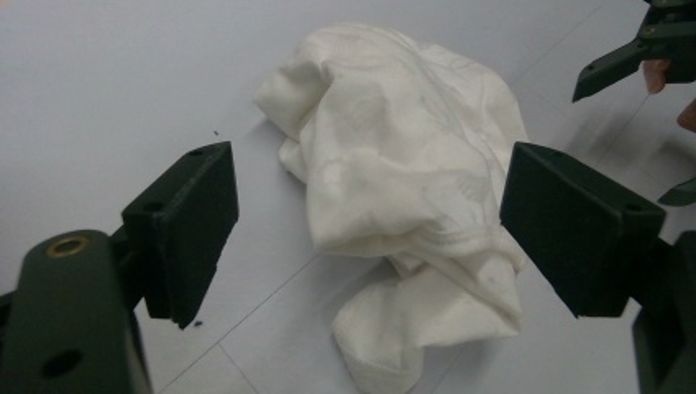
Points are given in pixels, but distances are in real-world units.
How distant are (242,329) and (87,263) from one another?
0.130 m

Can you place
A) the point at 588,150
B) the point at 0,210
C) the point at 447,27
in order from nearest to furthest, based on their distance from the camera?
the point at 0,210 → the point at 588,150 → the point at 447,27

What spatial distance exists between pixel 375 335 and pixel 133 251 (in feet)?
0.416

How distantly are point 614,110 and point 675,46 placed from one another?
4.62 inches

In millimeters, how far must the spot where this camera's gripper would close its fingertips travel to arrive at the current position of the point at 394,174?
57

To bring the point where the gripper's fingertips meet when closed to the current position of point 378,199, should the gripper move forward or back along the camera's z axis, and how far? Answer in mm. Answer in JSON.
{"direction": "forward", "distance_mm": 48}

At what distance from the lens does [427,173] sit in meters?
0.162

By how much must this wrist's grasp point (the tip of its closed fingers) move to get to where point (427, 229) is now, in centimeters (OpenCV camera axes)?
(3.0, 1.9, 4.8)

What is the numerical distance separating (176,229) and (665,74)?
0.286 m

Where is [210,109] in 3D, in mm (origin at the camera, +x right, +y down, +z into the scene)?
(-94, -61, 245)

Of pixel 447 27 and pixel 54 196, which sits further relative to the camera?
pixel 447 27

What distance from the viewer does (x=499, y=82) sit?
0.222 m

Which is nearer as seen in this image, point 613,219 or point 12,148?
point 613,219

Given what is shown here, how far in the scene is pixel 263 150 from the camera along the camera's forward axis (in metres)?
0.235

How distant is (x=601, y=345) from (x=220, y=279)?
0.221 metres

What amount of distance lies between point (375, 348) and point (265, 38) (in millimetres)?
245

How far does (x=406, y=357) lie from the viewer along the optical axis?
0.156 meters

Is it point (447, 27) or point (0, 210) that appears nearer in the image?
point (0, 210)

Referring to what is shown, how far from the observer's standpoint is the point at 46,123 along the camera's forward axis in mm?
220

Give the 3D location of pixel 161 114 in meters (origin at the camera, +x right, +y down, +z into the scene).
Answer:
(-0.124, -0.055, 0.236)

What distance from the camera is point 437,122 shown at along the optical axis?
0.176m

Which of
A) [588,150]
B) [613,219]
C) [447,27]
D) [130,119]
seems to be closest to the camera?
[613,219]

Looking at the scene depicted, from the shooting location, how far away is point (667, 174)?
281mm

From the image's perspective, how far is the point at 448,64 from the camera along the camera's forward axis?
0.241 metres

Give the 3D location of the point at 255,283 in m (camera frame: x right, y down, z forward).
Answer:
(-0.050, 0.047, 0.194)

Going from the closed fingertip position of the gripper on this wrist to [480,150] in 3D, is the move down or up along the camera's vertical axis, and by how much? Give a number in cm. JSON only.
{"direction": "up", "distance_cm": 2.1}

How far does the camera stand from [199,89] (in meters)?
0.251
